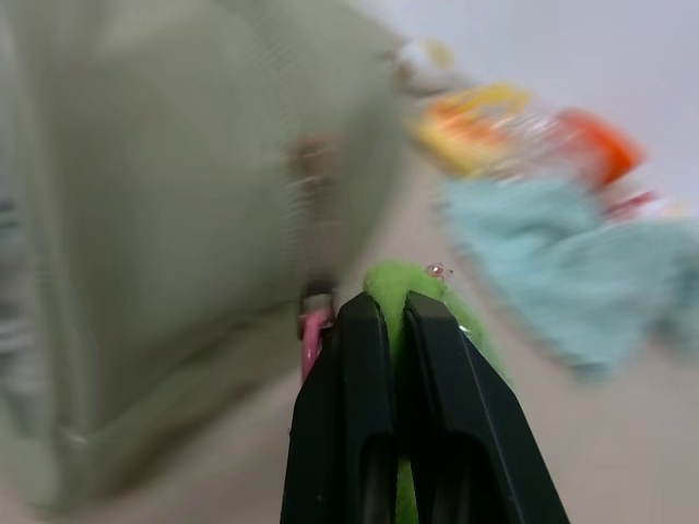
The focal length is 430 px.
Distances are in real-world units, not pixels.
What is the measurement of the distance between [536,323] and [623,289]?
0.091 m

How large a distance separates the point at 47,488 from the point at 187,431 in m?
0.045

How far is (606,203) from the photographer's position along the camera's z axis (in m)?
0.429

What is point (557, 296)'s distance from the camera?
294 millimetres

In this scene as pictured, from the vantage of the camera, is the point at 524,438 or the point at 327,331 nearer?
the point at 524,438

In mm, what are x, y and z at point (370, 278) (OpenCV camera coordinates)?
(6, 4, 91)

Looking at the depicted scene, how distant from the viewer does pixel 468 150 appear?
15.28 inches

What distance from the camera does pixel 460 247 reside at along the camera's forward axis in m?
0.318

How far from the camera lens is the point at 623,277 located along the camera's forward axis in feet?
1.012

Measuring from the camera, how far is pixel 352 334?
0.073 meters

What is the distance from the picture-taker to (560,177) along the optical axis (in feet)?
1.337

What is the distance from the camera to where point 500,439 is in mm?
60

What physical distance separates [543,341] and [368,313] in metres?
0.230

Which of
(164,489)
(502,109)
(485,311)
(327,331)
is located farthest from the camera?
(502,109)

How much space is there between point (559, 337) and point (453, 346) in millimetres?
236

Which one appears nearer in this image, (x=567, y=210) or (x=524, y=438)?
(x=524, y=438)

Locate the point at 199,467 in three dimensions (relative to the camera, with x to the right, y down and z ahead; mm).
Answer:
(-53, 75, 156)

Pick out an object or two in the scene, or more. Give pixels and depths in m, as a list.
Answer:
- green plush keychain (395,281): 0.091 m
